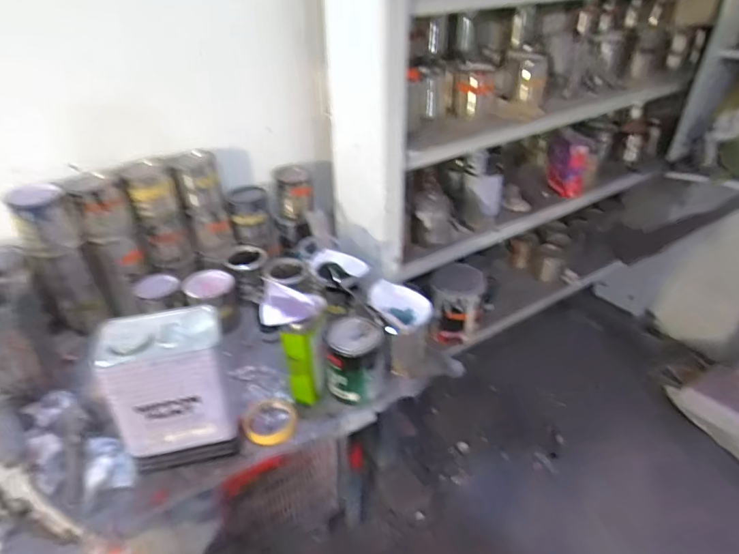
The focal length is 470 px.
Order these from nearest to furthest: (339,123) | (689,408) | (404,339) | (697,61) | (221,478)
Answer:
1. (221,478)
2. (404,339)
3. (339,123)
4. (697,61)
5. (689,408)

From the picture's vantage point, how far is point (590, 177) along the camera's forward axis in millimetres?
1347

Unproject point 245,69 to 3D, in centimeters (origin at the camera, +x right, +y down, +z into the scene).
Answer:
(-28.1, -46.7, 105.0)

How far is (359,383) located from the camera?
2.766ft

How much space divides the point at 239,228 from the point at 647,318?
1.849 m

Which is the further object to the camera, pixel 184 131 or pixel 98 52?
pixel 184 131

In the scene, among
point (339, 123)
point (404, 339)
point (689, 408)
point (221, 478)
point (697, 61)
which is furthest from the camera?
point (689, 408)

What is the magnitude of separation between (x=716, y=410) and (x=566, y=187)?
955mm

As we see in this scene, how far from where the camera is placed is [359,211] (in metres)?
1.095

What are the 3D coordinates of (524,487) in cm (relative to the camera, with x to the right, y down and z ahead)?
(51.8, 70.2, 155.2)

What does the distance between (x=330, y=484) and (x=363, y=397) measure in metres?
0.561

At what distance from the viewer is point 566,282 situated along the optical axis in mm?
1685

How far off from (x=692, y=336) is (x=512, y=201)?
1275mm

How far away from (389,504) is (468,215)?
3.045 ft

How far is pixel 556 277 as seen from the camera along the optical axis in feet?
5.525

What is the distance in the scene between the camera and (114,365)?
62.9cm

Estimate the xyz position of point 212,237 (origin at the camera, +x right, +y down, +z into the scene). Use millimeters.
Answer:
(-373, -93, 1103)

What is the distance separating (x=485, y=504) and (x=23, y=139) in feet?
5.128

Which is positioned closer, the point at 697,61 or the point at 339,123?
the point at 339,123

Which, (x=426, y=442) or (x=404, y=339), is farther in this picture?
(x=426, y=442)

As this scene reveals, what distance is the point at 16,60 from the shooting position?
0.863m

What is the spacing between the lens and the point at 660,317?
6.858 feet

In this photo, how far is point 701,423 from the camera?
5.427 feet
